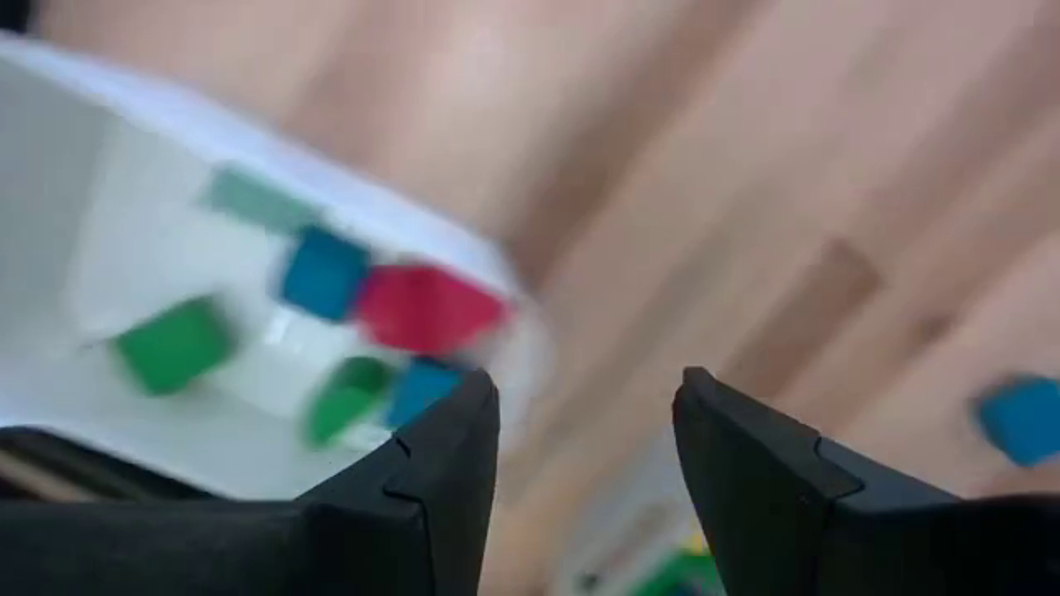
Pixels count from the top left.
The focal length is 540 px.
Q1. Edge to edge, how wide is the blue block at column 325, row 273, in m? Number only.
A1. 0.029

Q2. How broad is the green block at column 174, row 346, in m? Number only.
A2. 0.042

